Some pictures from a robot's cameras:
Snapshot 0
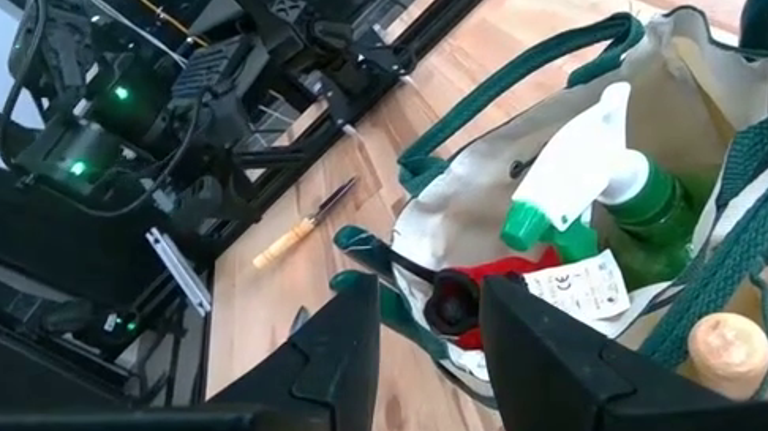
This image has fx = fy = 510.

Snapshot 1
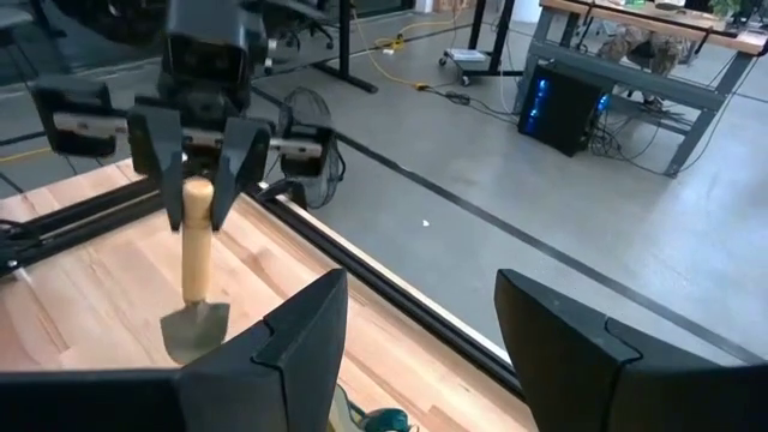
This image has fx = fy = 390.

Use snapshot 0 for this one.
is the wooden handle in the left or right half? right
